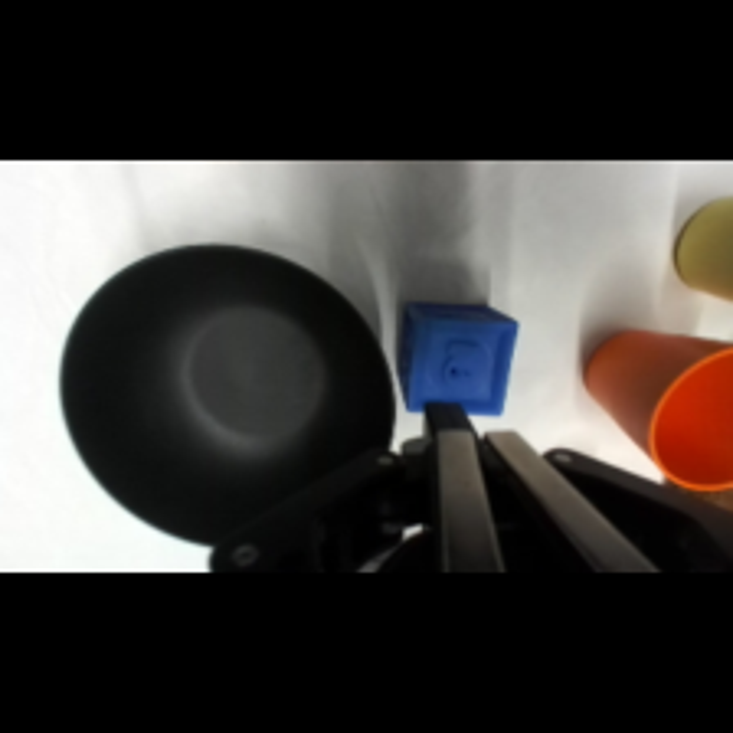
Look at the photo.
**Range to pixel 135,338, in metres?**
0.235m

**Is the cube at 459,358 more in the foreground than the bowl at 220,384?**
yes

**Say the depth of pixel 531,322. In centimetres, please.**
26.4cm

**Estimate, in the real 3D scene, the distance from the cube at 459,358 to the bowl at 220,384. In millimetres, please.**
161mm

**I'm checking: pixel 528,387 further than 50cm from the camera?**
no

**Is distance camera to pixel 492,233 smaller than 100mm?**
no

